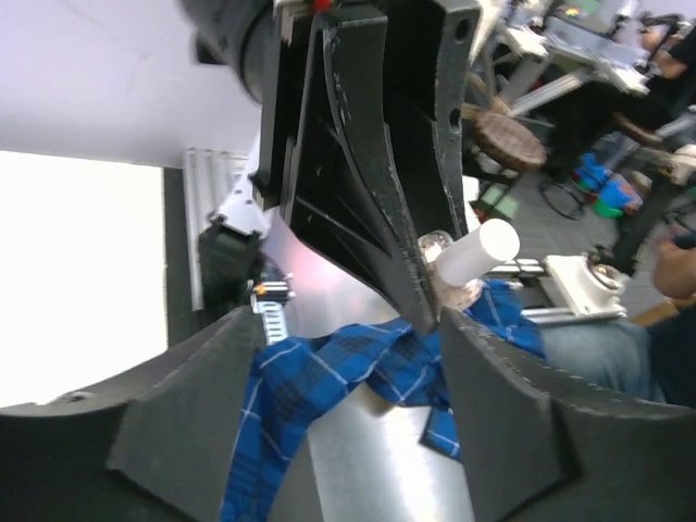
The width of the tall white cylindrical cap is fifteen millimetres.
Looking through the camera, the tall white cylindrical cap is about one hundred forty-seven millimetres away.
Taking its longest dimension, the tall white cylindrical cap measures about thirty-four millimetres.
